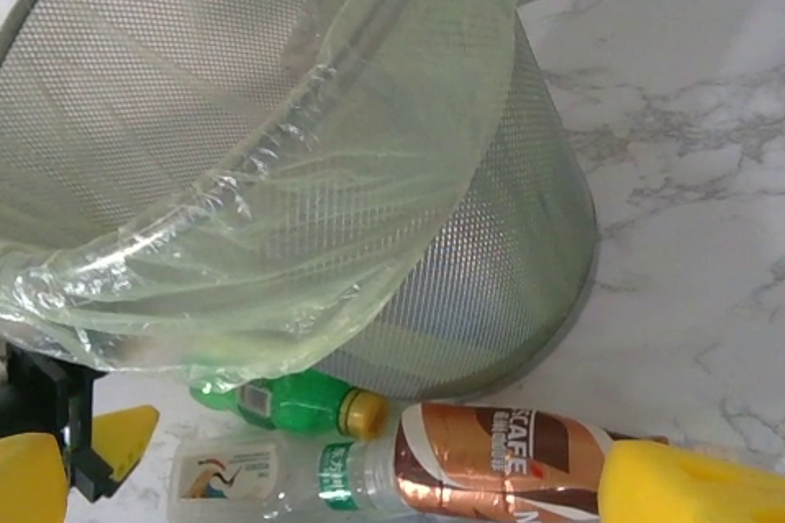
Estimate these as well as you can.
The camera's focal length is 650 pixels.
Query: Hey, the gripper's getting a bit close to the green bottle — which way should it scoot sideways to line up?
Result: Left.
Query: Is the straight-line distance from the robot's fingertips to the tan cap located at (364, 413) more than 100 mm? Answer yes or no.
Result: Yes.
